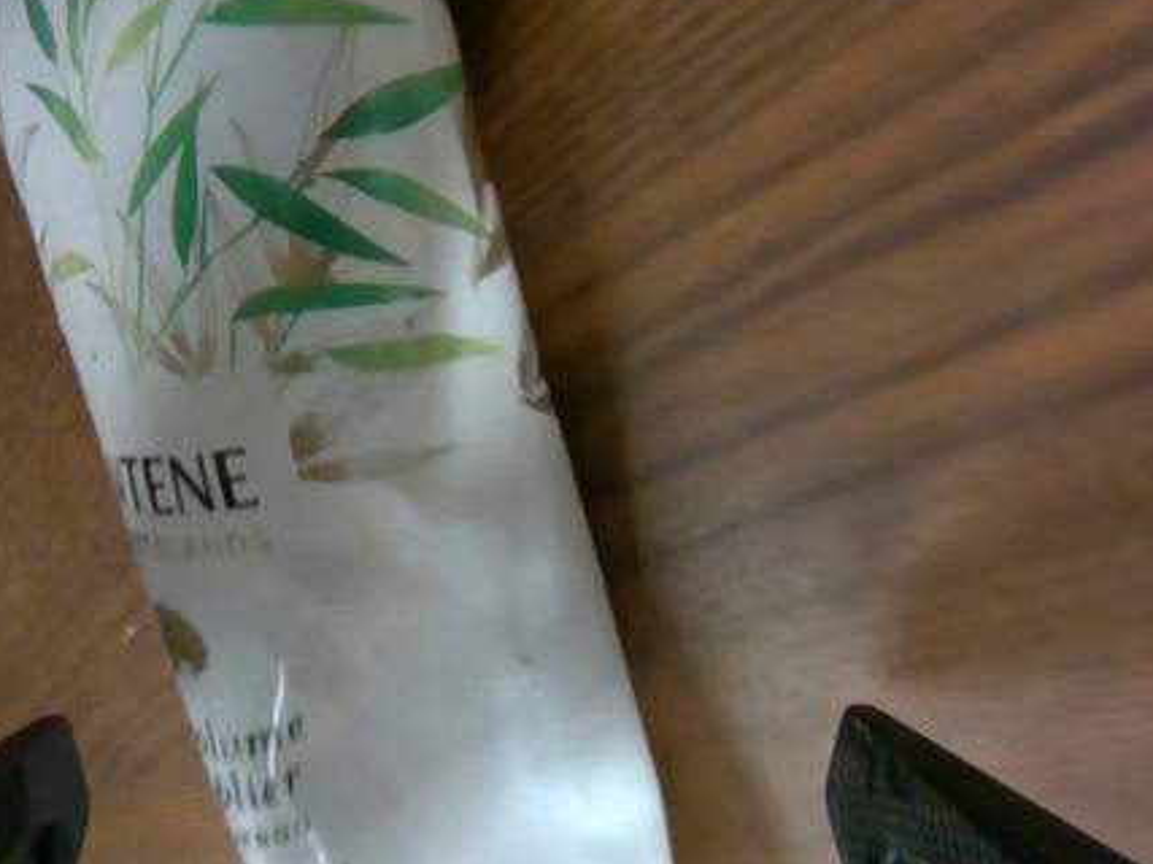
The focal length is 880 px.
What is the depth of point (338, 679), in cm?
9.5
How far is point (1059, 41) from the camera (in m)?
0.066
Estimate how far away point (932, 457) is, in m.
0.086
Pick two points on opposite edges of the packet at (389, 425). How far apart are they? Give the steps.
Actual size ≈ 4.8 cm
Endpoints: (121, 498), (543, 384)
Apparent size = √((543 − 121)² + (498 − 384)²) = 437 px
